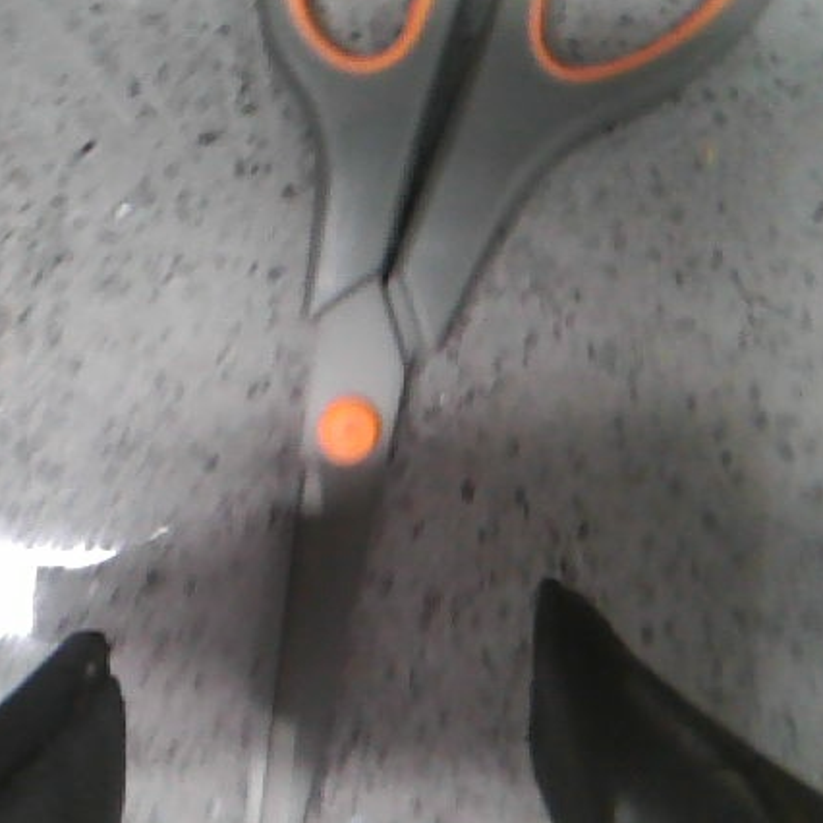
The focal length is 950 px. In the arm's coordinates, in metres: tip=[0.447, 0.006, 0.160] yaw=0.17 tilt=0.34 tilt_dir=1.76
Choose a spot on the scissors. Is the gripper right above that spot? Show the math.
Scissors: pixel (439, 128)
Where the gripper would land: (337, 622)
Error right in the picture ≈ 0.018 m
Error up in the picture ≈ 0.079 m
Picture right, in the arm's axes = (cos(yaw), sin(yaw)) = (cos(0.17), sin(0.17)) = (0.986, 0.169)
Picture up, in the arm's axes = (-sin(yaw), cos(yaw)) = (-0.169, 0.986)
Move = error right * picture right + error up * picture up = 0.018 * (0.986, 0.169) + 0.079 * (-0.169, 0.986) = (0.004, 0.081) m
New position = tip + move = (0.447, 0.006) + (0.004, 0.081) = (0.451, 0.087) m
Distance to move = sqrt(0.004^2 + 0.081^2) = 0.081 m
Lined up (within 0.02 m)? 0.081 >= 0.02, so no
